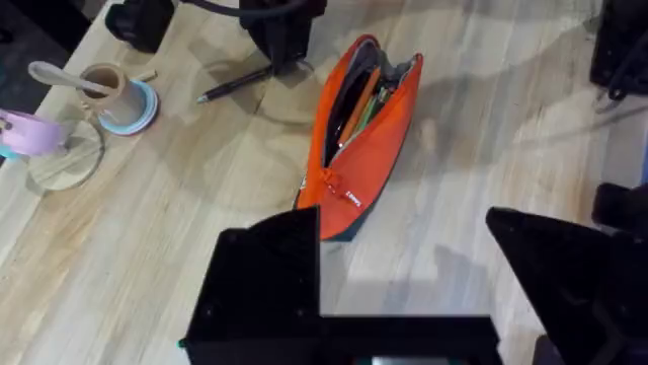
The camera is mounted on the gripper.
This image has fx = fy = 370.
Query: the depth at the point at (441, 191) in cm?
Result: about 42.2 cm
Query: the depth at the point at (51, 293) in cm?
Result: about 44.0 cm
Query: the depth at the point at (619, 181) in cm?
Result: about 40.1 cm
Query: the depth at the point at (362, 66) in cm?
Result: about 43.2 cm
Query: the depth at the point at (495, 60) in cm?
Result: about 46.7 cm
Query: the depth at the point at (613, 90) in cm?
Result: about 43.1 cm
